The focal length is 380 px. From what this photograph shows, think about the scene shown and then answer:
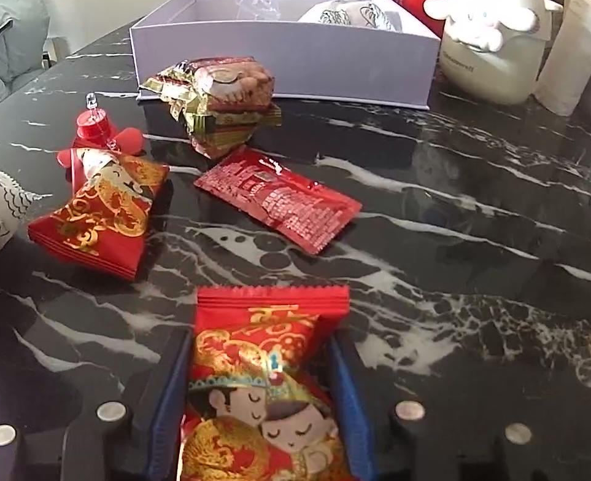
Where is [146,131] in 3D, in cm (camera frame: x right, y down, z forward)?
(-9.7, -7.2, 22.8)

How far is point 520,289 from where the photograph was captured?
156mm

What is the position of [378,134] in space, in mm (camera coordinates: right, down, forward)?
(56, -69, 237)

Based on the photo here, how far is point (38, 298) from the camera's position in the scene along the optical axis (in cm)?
13.5

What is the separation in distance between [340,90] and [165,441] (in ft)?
0.825

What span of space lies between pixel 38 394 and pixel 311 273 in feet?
0.392

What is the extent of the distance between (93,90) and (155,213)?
19.0 cm

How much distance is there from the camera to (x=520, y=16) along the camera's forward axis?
0.679ft

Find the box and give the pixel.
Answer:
[286, 62]

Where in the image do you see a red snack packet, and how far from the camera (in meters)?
(268, 406), 0.094 meters

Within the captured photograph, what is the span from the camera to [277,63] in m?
0.244

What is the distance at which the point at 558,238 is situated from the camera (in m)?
0.183

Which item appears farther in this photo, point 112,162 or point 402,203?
point 402,203

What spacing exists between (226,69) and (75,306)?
136 mm

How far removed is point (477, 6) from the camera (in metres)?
0.230

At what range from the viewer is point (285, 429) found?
0.091 metres

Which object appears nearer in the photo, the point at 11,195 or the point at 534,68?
the point at 11,195

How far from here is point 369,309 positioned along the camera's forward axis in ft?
0.477

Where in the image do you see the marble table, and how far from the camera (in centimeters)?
(477, 258), 16.8 centimeters

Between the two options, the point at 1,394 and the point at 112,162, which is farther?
the point at 112,162
